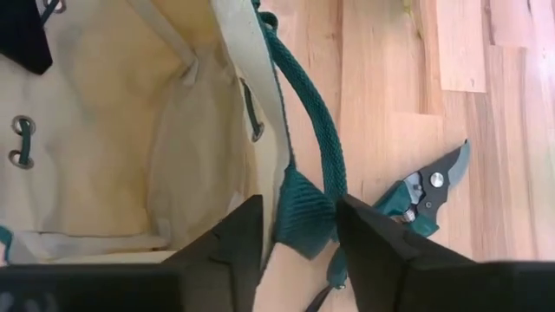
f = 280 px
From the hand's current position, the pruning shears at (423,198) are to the right.
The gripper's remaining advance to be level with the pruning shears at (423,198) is 105mm.
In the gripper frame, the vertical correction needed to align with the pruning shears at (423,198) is 55mm down.
